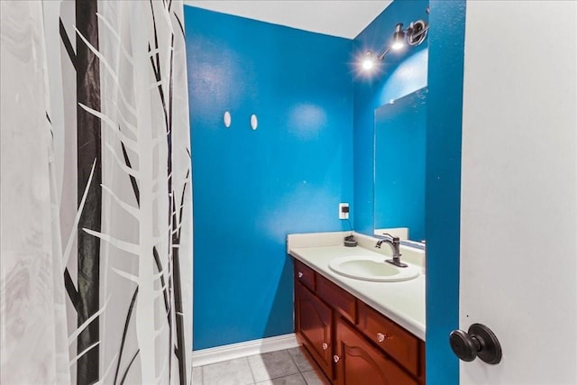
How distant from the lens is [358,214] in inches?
80.7

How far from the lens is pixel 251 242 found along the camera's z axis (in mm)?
1876

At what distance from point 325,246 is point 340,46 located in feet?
5.25

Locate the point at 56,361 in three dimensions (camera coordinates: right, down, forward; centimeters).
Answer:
(-25, 18, 27)

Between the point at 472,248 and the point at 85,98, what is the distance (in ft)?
2.51

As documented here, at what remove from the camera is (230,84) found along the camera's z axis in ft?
5.94

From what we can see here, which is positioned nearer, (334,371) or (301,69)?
(334,371)

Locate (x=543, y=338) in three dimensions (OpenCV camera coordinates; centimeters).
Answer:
(42, 24, 42)

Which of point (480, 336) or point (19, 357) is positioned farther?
point (480, 336)

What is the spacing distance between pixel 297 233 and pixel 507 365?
154 cm

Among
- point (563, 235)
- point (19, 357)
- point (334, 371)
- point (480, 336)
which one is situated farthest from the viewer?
point (334, 371)

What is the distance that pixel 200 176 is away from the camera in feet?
5.78

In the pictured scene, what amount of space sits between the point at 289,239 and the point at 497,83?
1601mm

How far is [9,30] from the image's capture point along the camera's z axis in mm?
214

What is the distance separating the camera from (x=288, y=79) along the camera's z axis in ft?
6.32

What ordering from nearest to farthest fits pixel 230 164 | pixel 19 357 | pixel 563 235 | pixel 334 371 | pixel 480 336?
pixel 19 357 < pixel 563 235 < pixel 480 336 < pixel 334 371 < pixel 230 164

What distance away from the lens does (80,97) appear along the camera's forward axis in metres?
0.38

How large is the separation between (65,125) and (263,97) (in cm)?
162

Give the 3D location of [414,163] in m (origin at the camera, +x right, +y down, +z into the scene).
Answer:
(0.78, -0.18, 1.58)

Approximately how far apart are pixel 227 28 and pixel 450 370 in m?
2.14

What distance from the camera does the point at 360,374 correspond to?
45.7 inches

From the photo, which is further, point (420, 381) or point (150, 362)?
point (420, 381)

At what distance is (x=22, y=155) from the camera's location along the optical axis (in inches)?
8.9
